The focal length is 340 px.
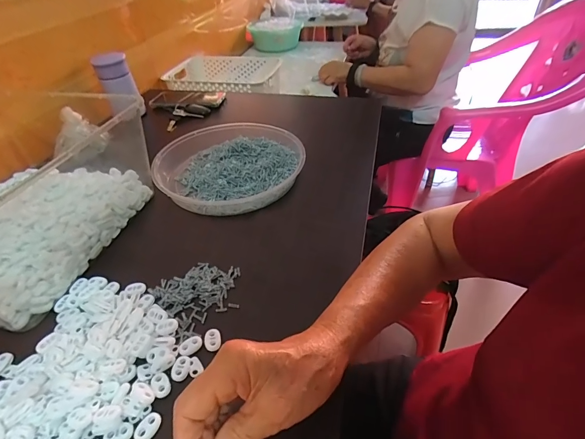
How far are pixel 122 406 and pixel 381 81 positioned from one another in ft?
3.333

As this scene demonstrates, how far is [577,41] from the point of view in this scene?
111.5 centimetres

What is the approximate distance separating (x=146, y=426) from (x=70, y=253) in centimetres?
22.1

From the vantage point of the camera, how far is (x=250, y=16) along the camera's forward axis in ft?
5.723

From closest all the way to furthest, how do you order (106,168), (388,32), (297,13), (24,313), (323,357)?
(323,357)
(24,313)
(106,168)
(388,32)
(297,13)

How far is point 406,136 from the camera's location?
3.741ft

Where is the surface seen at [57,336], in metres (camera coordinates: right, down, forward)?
(-0.228, 0.114, 0.331)

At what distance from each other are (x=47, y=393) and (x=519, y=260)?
0.405 m

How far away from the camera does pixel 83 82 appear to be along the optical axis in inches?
27.78

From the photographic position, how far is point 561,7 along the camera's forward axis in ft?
3.930

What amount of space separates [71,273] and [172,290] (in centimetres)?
12.2

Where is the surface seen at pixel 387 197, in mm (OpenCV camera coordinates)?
(369, -86, 1327)

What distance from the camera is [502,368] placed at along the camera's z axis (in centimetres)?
25.3

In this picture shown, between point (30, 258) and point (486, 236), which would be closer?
point (486, 236)

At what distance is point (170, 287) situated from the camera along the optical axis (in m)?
0.388

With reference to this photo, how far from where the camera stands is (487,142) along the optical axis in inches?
50.07

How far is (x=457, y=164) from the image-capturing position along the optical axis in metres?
1.208

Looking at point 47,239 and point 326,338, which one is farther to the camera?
point 47,239

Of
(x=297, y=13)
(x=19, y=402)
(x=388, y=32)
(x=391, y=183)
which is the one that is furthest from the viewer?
(x=297, y=13)

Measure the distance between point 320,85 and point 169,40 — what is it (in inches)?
29.62

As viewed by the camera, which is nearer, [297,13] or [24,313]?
[24,313]

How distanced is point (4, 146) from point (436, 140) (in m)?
1.114

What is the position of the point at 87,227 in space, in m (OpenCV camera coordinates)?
(-0.249, 0.010, 0.413)
